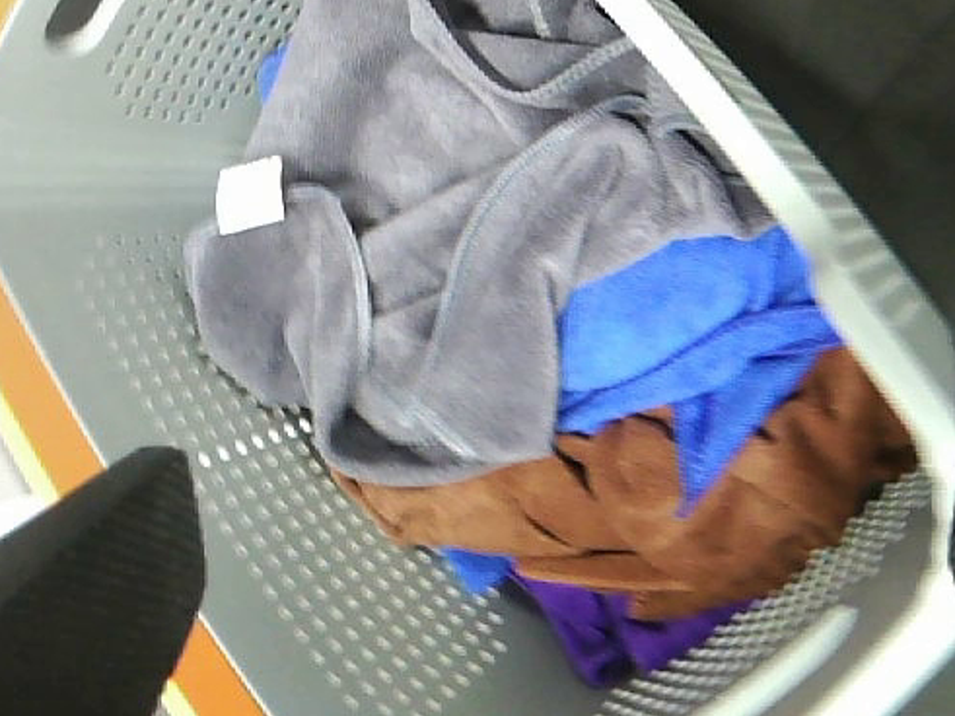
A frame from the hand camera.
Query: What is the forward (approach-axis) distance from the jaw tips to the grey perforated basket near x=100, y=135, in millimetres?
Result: Estimated 359 millimetres.
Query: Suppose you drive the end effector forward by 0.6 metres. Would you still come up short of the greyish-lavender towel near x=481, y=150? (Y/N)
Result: N
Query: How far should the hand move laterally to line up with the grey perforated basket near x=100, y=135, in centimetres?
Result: I'd say 22.2 centimetres left.
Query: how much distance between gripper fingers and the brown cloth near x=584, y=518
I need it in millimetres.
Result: That's about 298 millimetres.
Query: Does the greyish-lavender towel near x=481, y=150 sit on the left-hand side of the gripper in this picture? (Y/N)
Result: Y
